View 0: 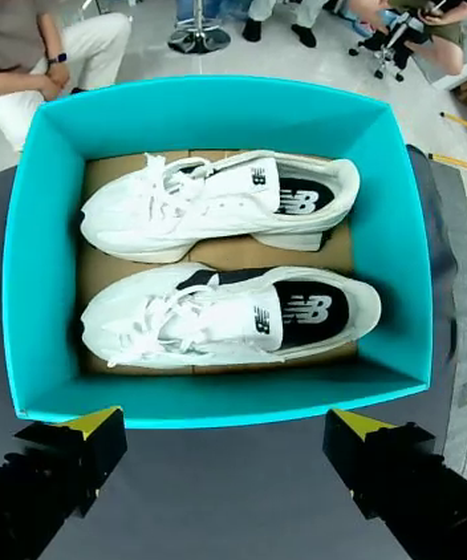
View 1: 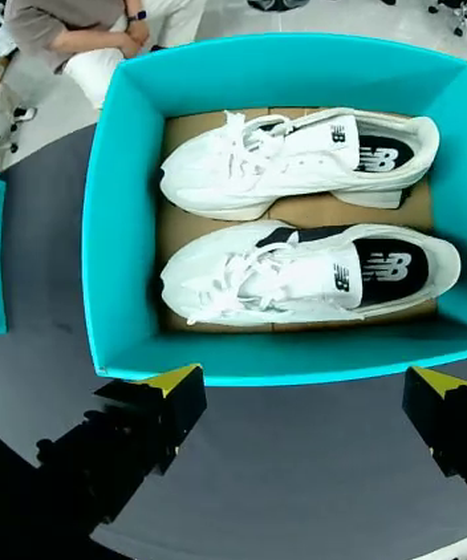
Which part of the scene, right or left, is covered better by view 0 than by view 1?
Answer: right
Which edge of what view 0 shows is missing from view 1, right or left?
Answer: right
